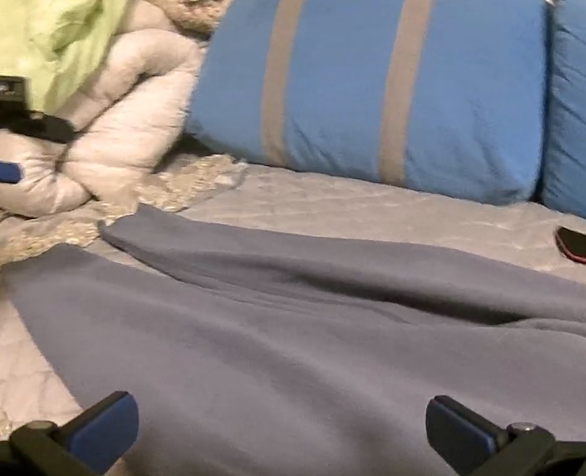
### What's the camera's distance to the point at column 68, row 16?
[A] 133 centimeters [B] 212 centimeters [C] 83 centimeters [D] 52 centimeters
[D]

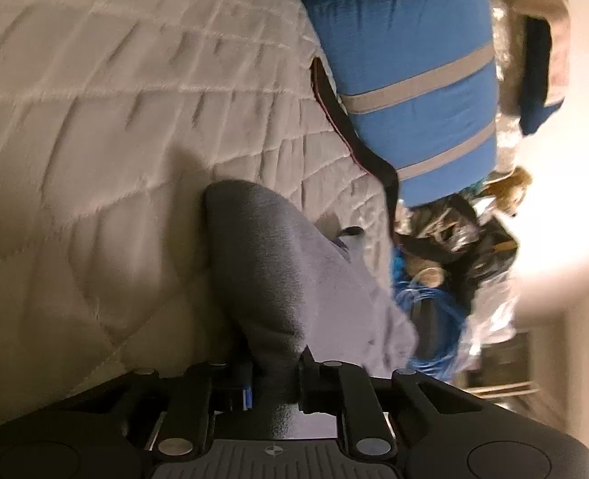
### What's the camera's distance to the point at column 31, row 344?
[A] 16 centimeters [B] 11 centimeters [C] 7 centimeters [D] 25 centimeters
[C]

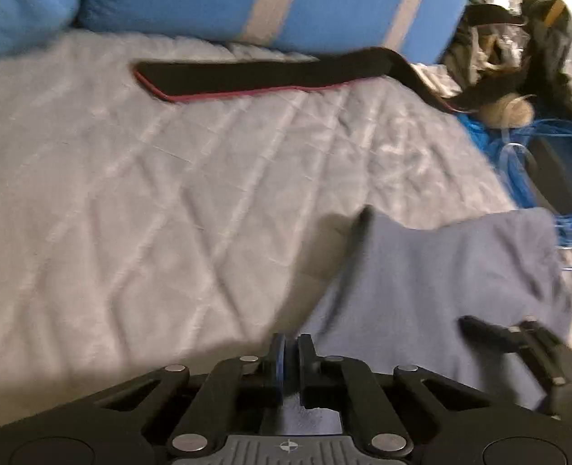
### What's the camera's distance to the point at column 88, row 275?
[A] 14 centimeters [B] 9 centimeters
[A]

